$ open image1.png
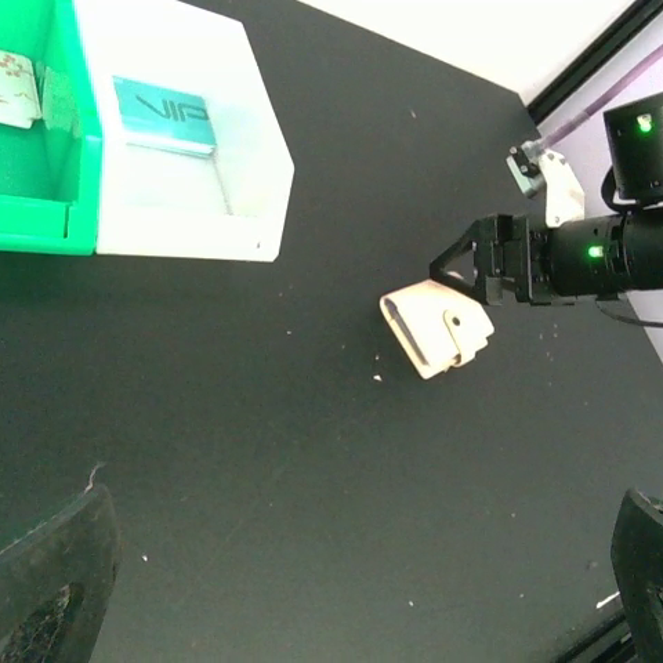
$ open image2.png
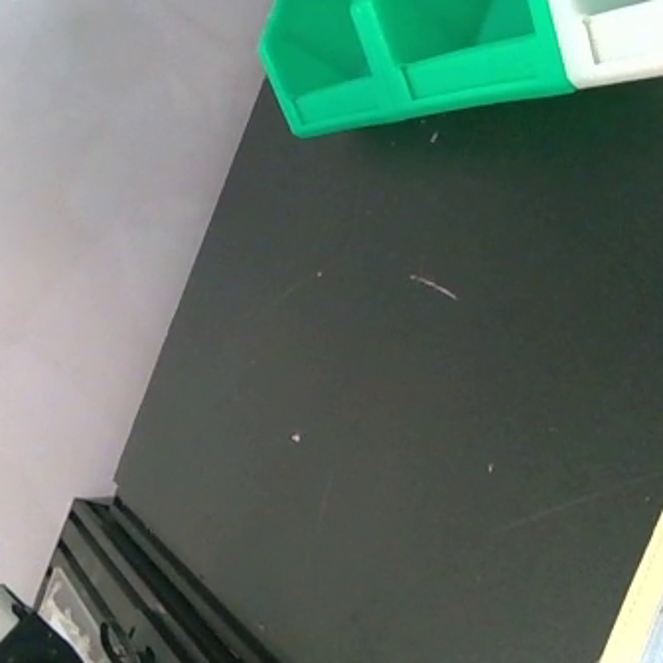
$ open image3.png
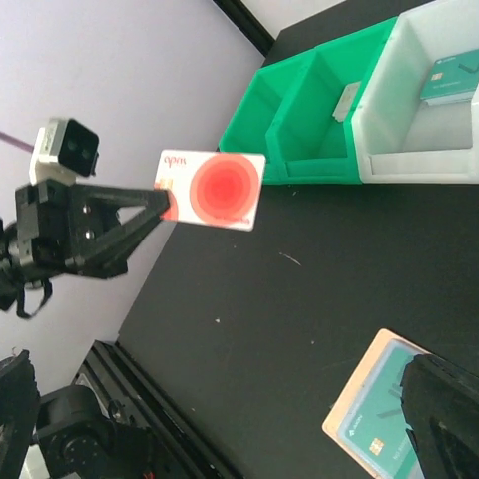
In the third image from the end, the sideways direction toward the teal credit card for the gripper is left.
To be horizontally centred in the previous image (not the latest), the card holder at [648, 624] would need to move left.
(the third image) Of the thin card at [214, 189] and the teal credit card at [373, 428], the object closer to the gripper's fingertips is the thin card.
